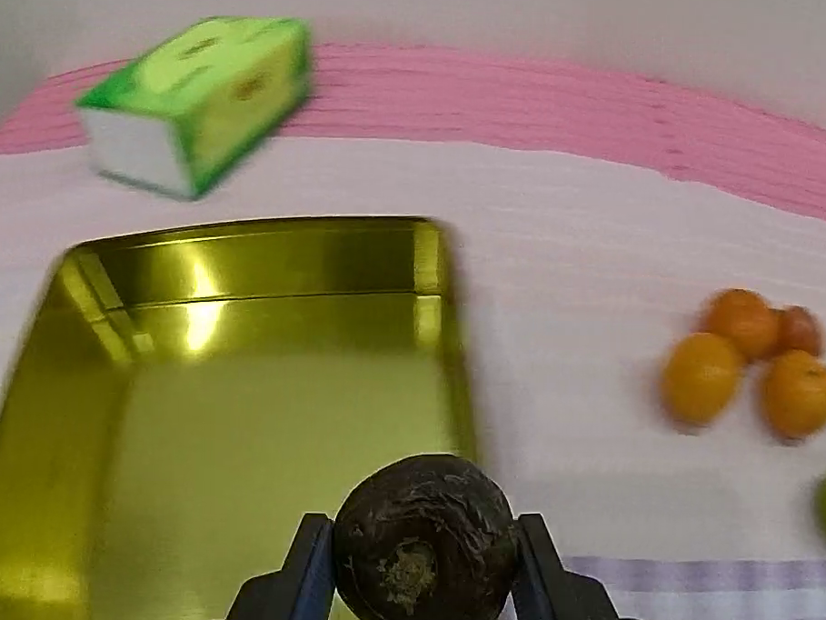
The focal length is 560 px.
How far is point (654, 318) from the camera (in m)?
0.248
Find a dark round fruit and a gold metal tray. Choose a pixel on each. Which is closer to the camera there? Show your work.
Dark round fruit: at (424, 541), depth ~ 9.6 cm
Gold metal tray: at (207, 385), depth ~ 22.0 cm
Compare the depths: 9.6 < 22.0
Closer: dark round fruit
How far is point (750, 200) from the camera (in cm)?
30.7
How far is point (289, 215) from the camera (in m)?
0.282
